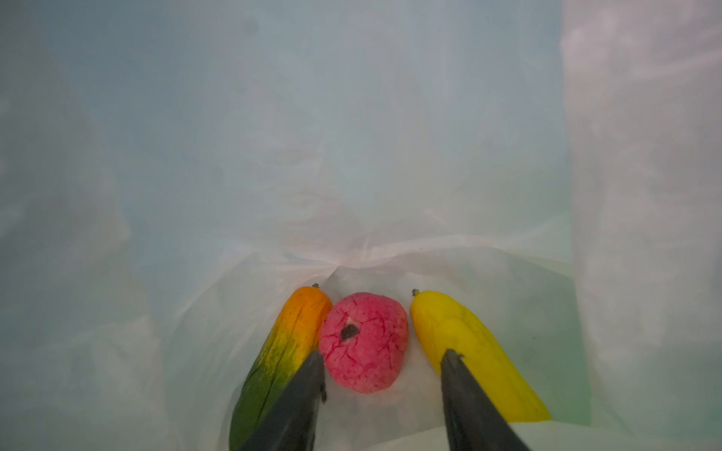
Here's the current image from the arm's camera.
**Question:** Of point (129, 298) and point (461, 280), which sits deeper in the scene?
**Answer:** point (129, 298)

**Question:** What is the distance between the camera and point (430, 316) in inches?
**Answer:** 7.6

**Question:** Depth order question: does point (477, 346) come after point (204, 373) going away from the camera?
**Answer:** No

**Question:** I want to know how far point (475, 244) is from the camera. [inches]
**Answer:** 10.0

